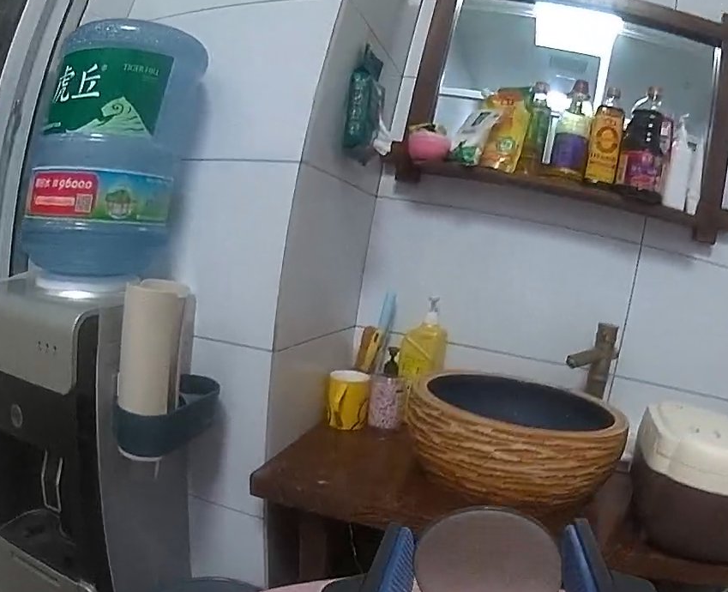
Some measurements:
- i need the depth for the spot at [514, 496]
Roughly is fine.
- ~28 inches
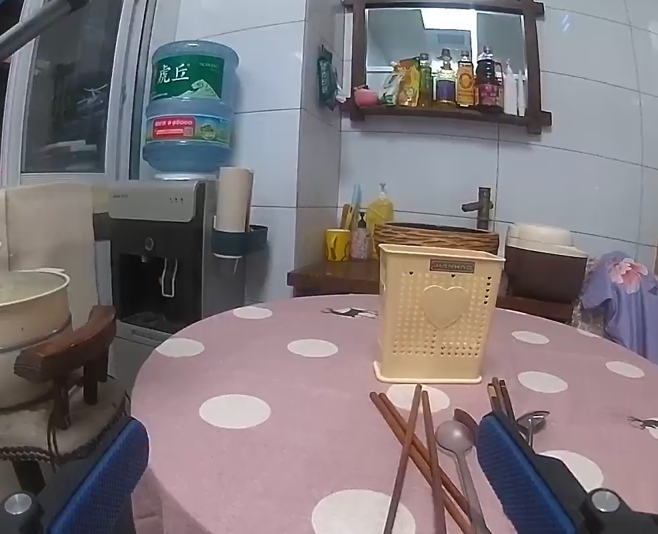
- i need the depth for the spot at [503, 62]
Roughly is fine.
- ~49 inches
